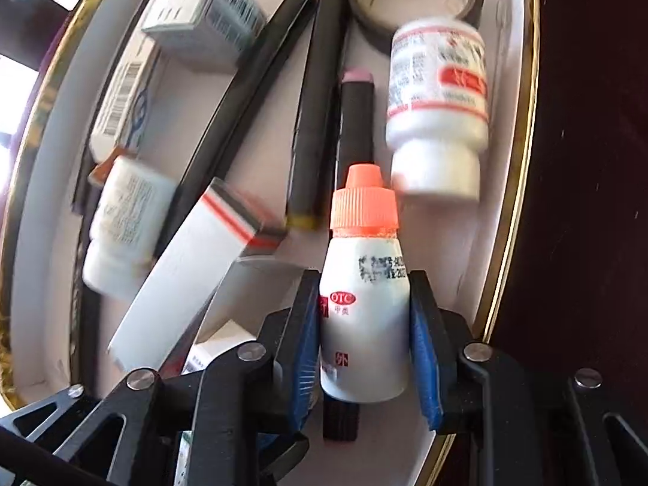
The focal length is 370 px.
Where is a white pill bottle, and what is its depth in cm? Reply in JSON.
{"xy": [438, 111], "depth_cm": 12.1}
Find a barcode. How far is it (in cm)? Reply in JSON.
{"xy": [129, 77], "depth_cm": 15.9}
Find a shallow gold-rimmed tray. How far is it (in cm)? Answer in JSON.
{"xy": [398, 455], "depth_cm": 13.1}
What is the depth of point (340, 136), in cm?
14.7
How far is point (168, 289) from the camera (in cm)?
12.6
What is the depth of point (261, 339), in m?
0.085
